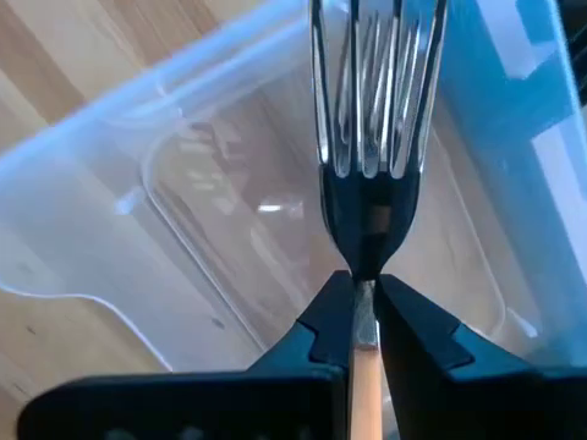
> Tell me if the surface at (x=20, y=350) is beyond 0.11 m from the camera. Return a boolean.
True
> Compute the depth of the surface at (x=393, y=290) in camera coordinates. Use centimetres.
The surface at (x=393, y=290) lies at roughly 9 cm from the camera.
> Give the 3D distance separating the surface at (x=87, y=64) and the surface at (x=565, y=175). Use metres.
The surface at (x=565, y=175) lies at a distance from the surface at (x=87, y=64) of about 0.21 m.
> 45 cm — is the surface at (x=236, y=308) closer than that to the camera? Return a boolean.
True
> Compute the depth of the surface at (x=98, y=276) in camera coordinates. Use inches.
From the lens, the surface at (x=98, y=276) is about 7 in away.
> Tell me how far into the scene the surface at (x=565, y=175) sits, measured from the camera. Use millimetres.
The estimated depth of the surface at (x=565, y=175) from the camera is 178 mm.
